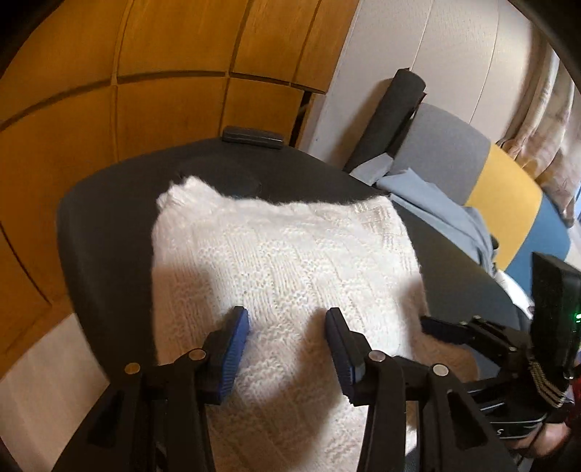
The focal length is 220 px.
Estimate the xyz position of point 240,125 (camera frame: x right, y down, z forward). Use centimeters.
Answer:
(-15.9, -45.3, 69.2)

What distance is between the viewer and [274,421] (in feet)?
0.263

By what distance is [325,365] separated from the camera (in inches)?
3.93

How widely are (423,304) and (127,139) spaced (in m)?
0.654

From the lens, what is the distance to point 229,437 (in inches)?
2.83

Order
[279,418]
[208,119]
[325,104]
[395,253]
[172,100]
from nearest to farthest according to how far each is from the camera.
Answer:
1. [279,418]
2. [395,253]
3. [172,100]
4. [208,119]
5. [325,104]

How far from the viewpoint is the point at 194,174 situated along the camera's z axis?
0.320m

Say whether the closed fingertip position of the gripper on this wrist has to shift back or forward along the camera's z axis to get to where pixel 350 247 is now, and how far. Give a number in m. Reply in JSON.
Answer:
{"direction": "forward", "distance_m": 0.026}

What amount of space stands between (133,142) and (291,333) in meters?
0.597

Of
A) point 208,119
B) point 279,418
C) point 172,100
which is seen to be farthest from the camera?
point 208,119

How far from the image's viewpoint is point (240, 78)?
0.555 m

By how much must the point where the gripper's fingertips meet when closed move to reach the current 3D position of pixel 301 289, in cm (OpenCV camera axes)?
(0.9, -1.5, -1.1)

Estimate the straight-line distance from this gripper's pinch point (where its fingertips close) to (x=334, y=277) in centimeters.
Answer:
3.6

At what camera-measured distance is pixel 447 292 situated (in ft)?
0.874

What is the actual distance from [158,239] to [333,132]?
51.30 inches

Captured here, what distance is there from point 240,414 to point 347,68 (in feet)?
4.643

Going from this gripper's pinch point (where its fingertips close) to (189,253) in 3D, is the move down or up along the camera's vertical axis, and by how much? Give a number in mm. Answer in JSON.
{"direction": "up", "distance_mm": 34}

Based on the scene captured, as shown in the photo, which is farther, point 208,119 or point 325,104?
point 325,104

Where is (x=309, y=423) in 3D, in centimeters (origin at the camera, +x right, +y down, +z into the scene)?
(1.1, 8.1, 8.3)

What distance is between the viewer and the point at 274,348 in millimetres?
101

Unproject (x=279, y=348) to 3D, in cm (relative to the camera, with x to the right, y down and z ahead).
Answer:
(-0.3, 4.6, 10.1)

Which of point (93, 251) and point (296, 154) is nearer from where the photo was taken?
point (93, 251)

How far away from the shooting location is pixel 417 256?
12.20 inches

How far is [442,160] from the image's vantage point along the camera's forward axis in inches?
27.89

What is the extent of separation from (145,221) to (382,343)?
0.264m

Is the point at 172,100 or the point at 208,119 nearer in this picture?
the point at 172,100

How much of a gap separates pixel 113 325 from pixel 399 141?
1076mm
